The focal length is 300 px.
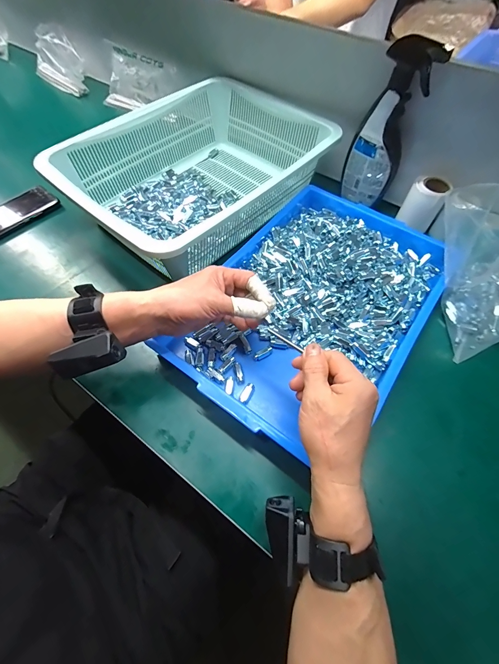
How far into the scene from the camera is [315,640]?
24.4cm

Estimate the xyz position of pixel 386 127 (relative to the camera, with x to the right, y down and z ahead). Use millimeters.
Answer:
(216, -323, 481)

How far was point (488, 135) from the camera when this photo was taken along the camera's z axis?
47.7cm

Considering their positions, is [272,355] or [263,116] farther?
[263,116]

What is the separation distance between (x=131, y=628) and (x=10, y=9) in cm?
155.8

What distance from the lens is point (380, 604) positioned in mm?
247

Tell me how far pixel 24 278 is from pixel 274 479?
0.495 meters

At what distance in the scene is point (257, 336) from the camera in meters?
0.448

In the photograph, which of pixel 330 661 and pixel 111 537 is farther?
pixel 111 537

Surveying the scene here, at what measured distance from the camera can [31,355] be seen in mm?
322

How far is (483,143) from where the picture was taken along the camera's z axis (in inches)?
19.11

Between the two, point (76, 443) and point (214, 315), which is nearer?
point (214, 315)

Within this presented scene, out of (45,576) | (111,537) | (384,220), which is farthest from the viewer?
(384,220)

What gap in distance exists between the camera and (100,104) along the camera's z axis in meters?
0.806

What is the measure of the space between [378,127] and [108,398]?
57.9 cm

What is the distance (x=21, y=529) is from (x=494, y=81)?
88.5 centimetres

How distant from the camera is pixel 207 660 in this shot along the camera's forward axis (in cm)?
47.2

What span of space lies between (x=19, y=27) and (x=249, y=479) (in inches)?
56.98

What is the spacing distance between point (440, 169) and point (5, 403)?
4.914 feet

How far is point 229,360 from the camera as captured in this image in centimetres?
41.4

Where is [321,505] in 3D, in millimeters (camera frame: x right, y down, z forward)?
(61, 149, 261)

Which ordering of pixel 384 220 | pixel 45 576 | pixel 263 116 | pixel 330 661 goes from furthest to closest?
pixel 263 116, pixel 384 220, pixel 45 576, pixel 330 661

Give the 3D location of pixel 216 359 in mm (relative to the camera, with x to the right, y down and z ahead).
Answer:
(-46, 37, 420)
